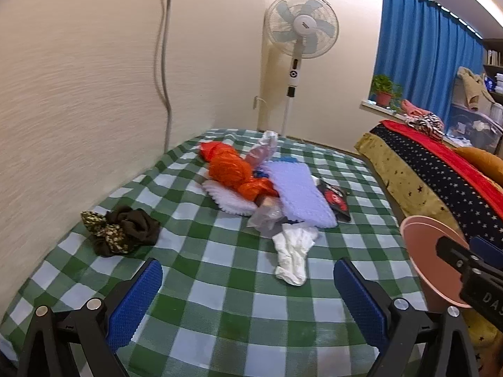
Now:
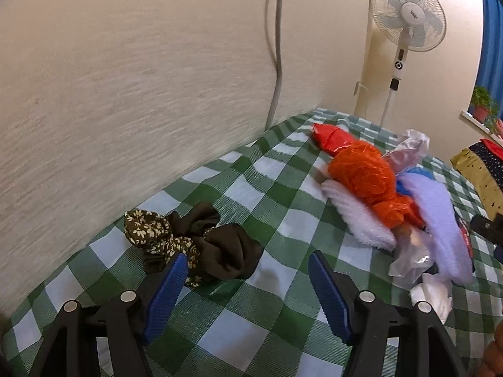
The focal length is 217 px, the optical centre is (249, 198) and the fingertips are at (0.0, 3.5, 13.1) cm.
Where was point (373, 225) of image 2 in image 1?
[236, 200]
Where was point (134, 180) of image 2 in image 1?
[79, 200]
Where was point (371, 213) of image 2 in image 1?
[236, 194]
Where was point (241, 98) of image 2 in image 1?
[137, 135]
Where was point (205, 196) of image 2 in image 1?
[124, 203]
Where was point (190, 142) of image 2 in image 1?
[110, 171]
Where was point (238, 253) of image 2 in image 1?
[143, 223]
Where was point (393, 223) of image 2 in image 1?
[252, 196]
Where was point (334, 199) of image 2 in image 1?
[209, 191]
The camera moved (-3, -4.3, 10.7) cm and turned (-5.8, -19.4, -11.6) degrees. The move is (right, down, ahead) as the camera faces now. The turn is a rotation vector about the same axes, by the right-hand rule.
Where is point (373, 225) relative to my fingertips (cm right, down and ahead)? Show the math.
Match in image 1: (236, 200)
Lens distortion: too large to triangulate
Depth by eye ≈ 17.2 cm
Right of the camera ≈ 11.3 cm
Down from the camera ≈ 2.4 cm
Offset = (right, down, depth) − fingertips = (11.3, 2.4, 17.2) − (0.0, 3.5, 13.1) = (11.3, -1.1, 4.1) cm
Would closing now pinch that exact spot? no
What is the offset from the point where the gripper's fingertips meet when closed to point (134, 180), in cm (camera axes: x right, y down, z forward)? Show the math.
Match in image 1: (79, 200)
Lens distortion: too large to triangulate
Depth by eye ≈ 17.0 cm
Right of the camera ≈ -10.1 cm
Down from the camera ≈ -1.6 cm
Offset = (right, down, depth) − fingertips = (-10.1, -1.6, 17.0) − (0.0, 3.5, 13.1) = (-10.1, -5.1, 3.9) cm
Would closing now pinch that exact spot? no
